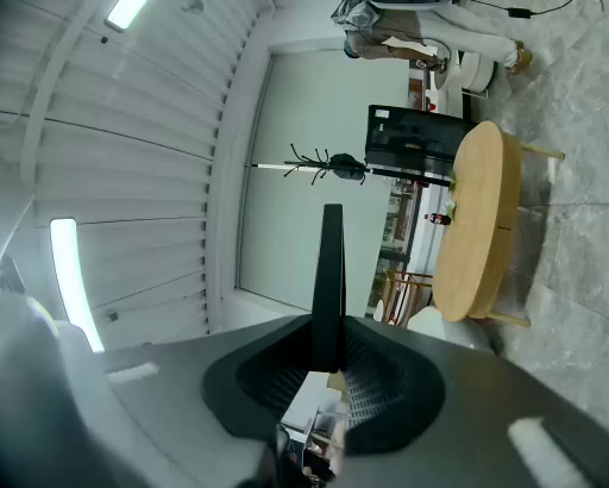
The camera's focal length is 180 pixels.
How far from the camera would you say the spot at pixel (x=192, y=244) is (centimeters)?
206.1 cm

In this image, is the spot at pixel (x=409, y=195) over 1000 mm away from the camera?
yes

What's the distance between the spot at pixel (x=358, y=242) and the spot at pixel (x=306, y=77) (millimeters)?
2129 mm

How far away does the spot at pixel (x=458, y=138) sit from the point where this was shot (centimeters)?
91.4 cm

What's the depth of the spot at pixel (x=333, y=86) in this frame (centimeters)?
163.8 cm

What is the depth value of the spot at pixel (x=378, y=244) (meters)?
1.811 m

